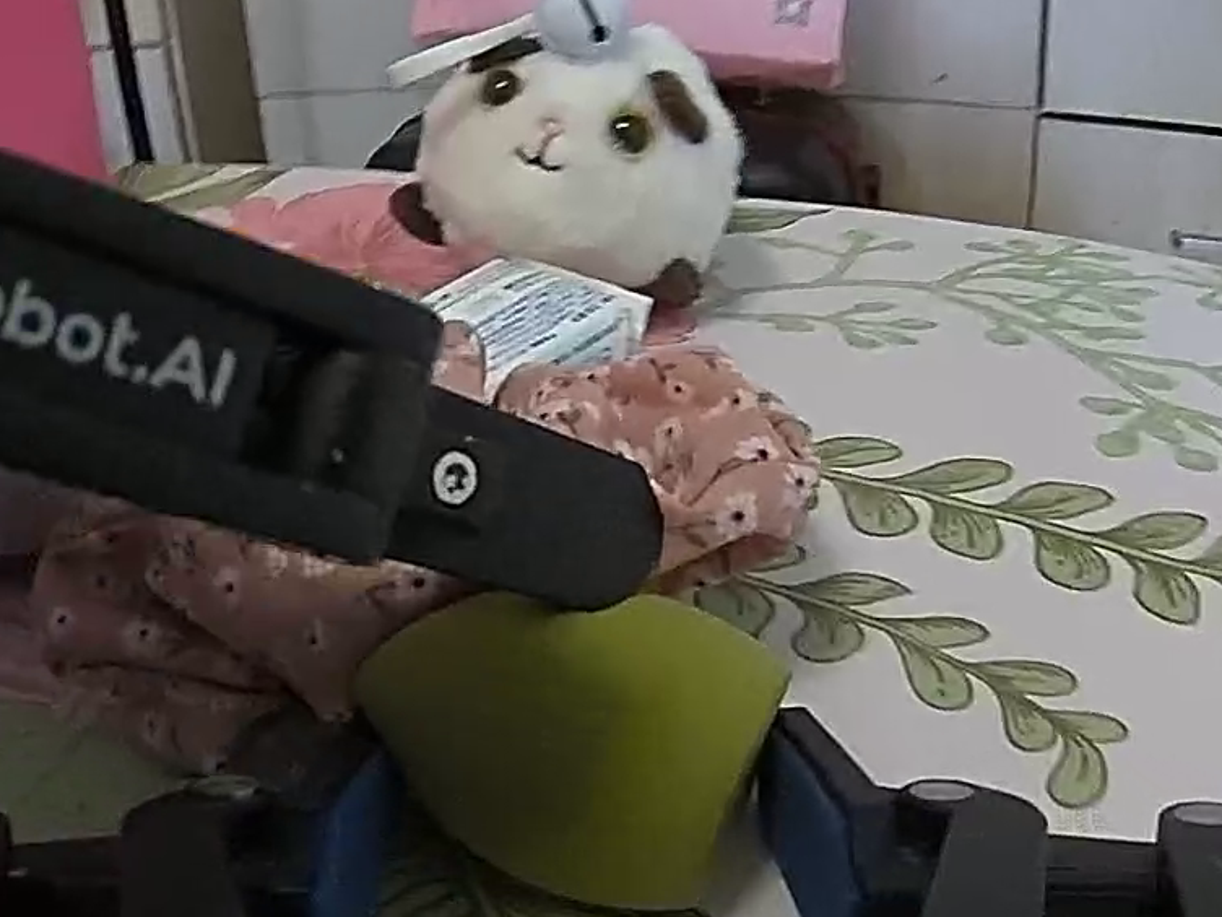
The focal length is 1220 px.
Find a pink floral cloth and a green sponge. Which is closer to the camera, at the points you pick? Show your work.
Pink floral cloth: pixel (693, 441), depth ≈ 16.5 cm
Green sponge: pixel (587, 750), depth ≈ 12.8 cm
Depths: 12.8 < 16.5
Closer: green sponge
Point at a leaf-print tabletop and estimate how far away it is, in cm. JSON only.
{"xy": [1131, 490], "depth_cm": 22.0}
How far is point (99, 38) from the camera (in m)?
1.20
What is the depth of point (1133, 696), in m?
0.17
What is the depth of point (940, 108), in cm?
92.2
